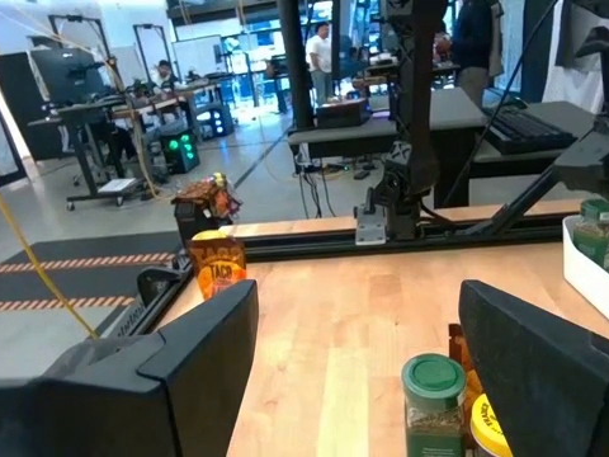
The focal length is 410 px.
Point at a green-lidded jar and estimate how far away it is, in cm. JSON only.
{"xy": [433, 375], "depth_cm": 29.1}
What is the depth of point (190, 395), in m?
0.06
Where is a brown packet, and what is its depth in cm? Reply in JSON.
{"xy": [218, 253], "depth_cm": 54.1}
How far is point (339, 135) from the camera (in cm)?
100.5
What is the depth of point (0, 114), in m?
5.35
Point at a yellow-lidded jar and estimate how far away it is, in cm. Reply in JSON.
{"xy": [484, 437], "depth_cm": 24.6}
